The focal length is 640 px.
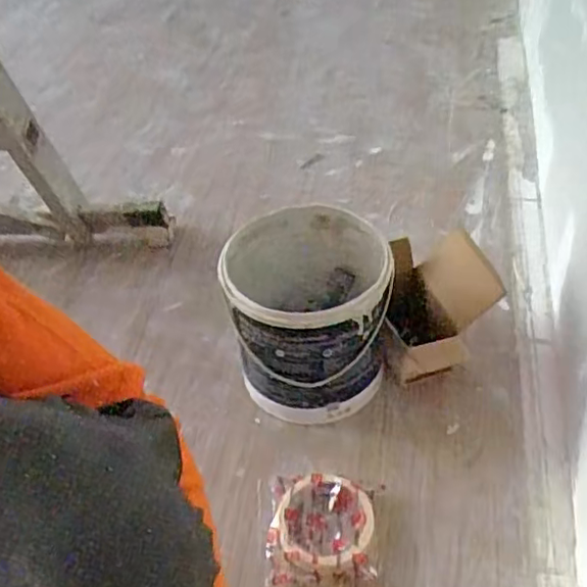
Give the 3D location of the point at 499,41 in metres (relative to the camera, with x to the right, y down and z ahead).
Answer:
(0.425, -0.520, 1.334)

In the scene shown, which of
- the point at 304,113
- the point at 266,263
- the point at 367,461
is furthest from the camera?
the point at 304,113

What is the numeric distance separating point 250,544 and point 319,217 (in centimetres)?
37.4

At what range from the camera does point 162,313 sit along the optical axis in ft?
2.973

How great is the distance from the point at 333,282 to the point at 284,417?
0.179 m

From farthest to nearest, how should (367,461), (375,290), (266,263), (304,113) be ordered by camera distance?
(304,113) > (266,263) > (367,461) > (375,290)

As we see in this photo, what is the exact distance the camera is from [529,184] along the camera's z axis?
109.8cm

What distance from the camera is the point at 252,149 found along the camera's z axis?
1.217m

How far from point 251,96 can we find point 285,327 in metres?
0.821

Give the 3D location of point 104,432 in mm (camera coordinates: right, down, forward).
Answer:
(-92, 68, 315)

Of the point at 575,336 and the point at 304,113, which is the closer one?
the point at 575,336

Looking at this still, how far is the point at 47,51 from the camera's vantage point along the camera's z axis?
144.2 centimetres

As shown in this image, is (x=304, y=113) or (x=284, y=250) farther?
(x=304, y=113)

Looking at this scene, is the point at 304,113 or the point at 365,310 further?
the point at 304,113

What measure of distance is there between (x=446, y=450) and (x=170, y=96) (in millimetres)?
973

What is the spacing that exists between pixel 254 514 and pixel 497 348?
373 millimetres

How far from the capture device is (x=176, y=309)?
2.963 feet

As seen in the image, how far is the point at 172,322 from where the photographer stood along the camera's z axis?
2.935 feet

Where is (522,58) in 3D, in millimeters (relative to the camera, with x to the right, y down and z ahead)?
(453, -465, 1280)

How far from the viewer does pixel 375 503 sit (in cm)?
68.8

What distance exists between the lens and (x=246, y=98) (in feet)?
4.394

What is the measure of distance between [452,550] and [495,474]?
0.107 metres

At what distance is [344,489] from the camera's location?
26.72 inches
